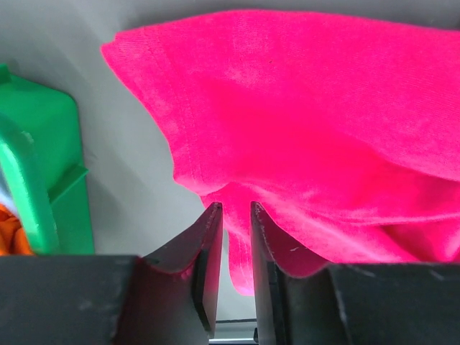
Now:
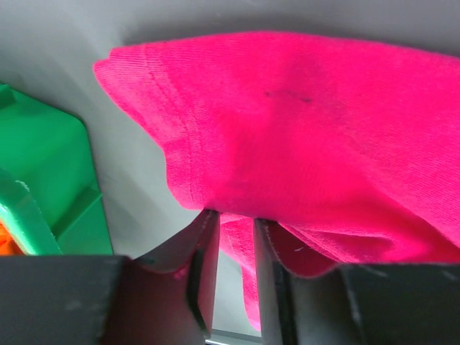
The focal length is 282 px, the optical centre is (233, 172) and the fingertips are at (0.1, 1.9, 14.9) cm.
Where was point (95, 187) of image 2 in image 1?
[82, 165]
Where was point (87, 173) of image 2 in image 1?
[74, 150]
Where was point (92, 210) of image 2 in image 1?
[77, 185]
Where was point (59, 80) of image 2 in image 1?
[53, 61]
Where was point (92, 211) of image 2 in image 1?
[77, 186]
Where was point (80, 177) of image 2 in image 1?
[68, 153]
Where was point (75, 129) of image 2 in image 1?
[66, 106]
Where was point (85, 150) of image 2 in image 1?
[74, 126]
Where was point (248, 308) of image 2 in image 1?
[233, 274]
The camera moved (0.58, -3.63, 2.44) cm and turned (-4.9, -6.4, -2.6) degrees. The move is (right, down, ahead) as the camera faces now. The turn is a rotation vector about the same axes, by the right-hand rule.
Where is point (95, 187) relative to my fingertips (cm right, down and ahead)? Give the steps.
In image 1: (82, 165)
Lens distortion: small
With the camera's turn undone = (82, 165) rotated by (4.9, 6.4, 2.6) degrees = (121, 136)
Parallax in y = 136 - 187 = -51 px
Pixels from centre = 136 - 172 = -36 px
Depth = (focal length * move down - pixels from centre * move ahead) / parallax = (282 * (-3.63) - (-36) * 2.44) / (-51) = (-1023.66 - (-87.84)) / (-51) = -935.82 / (-51) = 18.3 cm
Right of the camera = (x - centre x) * depth / focal length = (95 - 233) * 18.3 / 282 = -9.0 cm
Down from the camera = (y - centre y) * depth / focal length = (187 - 172) * 18.3 / 282 = 1.0 cm
Offset = (right, down, depth) - fingertips = (-9.0, 1.0, 18.3) - (0.1, 1.9, 14.9) = (-9.1, -0.9, 3.4) cm
If I closed now, would that point be between the fingertips? no
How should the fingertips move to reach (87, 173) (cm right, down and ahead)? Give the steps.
In image 1: (74, 150)
Lens distortion: small
With the camera's turn undone = (74, 150) rotated by (4.9, 6.4, 2.6) degrees = (113, 121)
Parallax in y = 121 - 173 = -52 px
Pixels from centre = 121 - 172 = -51 px
Depth = (focal length * move down - pixels from centre * move ahead) / parallax = (282 * (-3.63) - (-51) * 2.44) / (-52) = (-1023.66 - (-124.44)) / (-52) = -899.22 / (-52) = 17.3 cm
Right of the camera = (x - centre x) * depth / focal length = (87 - 233) * 17.3 / 282 = -9.0 cm
Down from the camera = (y - centre y) * depth / focal length = (173 - 172) * 17.3 / 282 = 0.1 cm
Offset = (right, down, depth) - fingertips = (-9.0, 0.1, 17.3) - (0.1, 1.9, 14.9) = (-9.1, -1.8, 2.4) cm
If I closed now, would that point be between the fingertips? no
